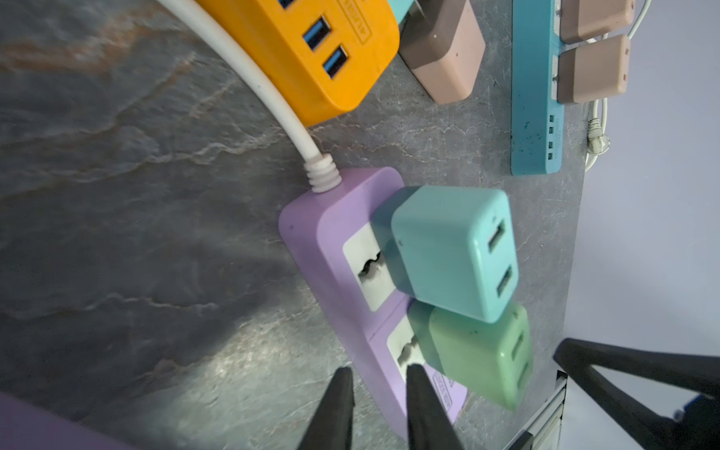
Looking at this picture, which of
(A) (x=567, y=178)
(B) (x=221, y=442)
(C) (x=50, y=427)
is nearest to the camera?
(C) (x=50, y=427)

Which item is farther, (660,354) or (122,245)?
(660,354)

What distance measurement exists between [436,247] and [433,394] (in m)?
0.040

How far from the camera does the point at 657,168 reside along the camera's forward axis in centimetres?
43.2

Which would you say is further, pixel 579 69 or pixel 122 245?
pixel 579 69

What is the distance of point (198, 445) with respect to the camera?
0.107m

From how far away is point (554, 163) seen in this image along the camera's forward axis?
253mm

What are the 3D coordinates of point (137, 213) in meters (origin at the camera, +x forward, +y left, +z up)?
(0.090, 0.070, 0.003)

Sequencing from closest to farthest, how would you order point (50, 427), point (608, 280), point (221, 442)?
point (50, 427) → point (221, 442) → point (608, 280)

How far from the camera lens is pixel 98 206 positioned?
84 millimetres

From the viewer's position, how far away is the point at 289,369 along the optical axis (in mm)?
128

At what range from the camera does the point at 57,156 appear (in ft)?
0.258

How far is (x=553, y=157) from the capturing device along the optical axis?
0.250m

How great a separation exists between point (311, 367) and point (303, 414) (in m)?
0.022

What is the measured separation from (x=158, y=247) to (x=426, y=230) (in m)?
0.089

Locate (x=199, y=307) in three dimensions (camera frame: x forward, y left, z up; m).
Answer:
(0.103, 0.058, -0.028)

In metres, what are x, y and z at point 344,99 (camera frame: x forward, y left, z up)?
(0.099, 0.005, 0.042)

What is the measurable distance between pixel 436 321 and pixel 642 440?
0.121m

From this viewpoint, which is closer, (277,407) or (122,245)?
(122,245)

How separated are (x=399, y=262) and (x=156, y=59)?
10.2cm

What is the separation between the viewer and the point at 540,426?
42.5cm

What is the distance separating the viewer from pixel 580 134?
0.420 metres

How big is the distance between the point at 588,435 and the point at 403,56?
71.5 centimetres
